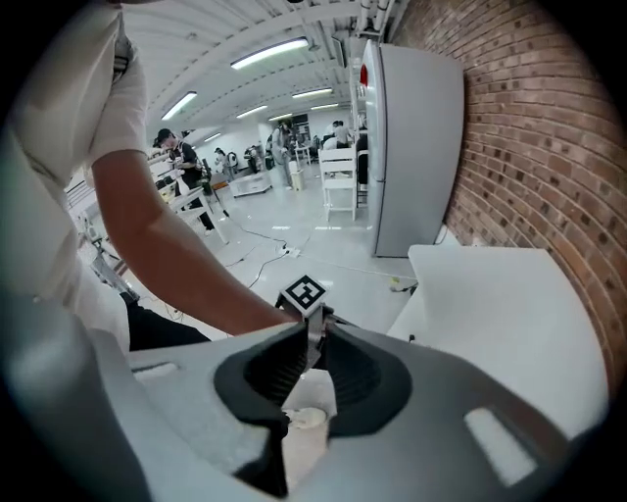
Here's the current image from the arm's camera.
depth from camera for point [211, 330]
Close to 0.992 m.

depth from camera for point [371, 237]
Close to 1.201 m.

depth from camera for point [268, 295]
Close to 1.175 m.

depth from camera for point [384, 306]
Close to 0.946 m.

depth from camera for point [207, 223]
Close to 2.294 m.

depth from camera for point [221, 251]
Close to 1.807 m.

